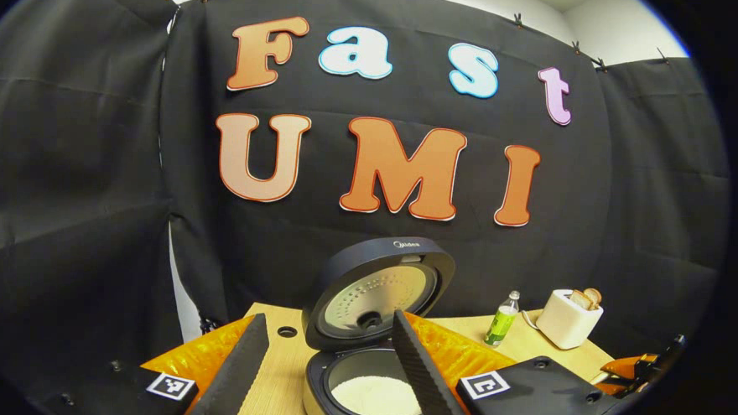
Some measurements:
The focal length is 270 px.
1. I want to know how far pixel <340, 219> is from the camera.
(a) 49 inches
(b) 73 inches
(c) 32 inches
c
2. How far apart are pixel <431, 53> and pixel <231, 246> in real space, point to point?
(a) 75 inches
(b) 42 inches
b
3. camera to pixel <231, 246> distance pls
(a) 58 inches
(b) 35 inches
b
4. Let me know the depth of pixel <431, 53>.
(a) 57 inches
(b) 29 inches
b
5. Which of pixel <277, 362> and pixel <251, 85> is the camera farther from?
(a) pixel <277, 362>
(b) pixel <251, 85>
b
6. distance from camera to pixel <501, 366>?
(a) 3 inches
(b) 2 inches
a
